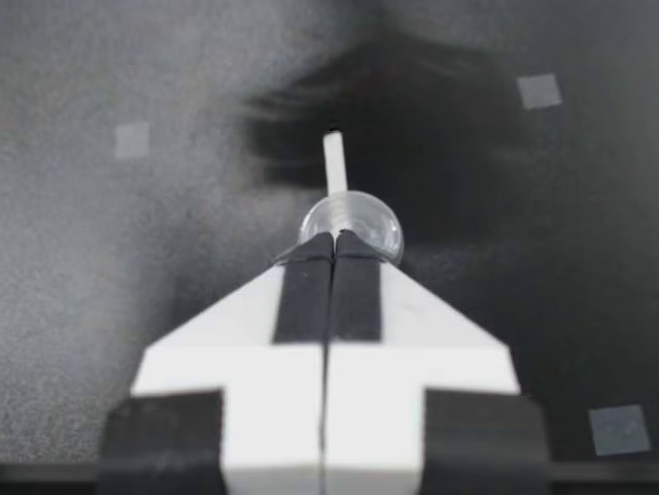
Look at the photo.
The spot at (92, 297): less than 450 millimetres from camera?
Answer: yep
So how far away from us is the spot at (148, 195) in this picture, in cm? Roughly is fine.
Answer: About 34 centimetres.
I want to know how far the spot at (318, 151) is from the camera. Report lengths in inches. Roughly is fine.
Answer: Roughly 14 inches from the viewpoint.
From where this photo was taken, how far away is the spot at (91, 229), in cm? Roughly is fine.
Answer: Roughly 34 centimetres.
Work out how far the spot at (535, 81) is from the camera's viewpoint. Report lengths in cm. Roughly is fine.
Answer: It's 35 centimetres away.
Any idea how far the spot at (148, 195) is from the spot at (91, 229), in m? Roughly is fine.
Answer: My estimate is 0.03 metres.
